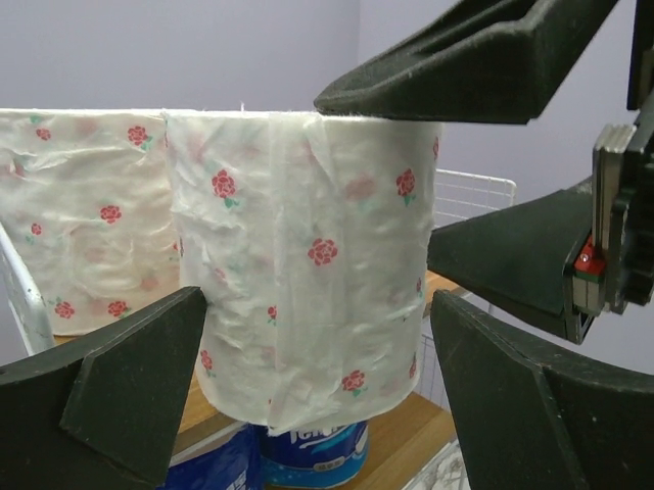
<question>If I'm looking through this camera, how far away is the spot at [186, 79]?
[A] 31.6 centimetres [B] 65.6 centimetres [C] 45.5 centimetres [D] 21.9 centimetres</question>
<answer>C</answer>
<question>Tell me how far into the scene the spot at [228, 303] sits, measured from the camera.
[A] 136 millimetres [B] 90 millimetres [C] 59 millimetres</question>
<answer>A</answer>
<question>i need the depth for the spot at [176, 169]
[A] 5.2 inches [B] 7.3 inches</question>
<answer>A</answer>
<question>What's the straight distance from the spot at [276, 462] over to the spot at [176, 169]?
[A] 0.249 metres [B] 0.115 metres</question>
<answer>A</answer>
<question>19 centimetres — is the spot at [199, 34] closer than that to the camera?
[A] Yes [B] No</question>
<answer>B</answer>
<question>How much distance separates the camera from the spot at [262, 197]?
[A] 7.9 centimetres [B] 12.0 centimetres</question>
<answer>B</answer>
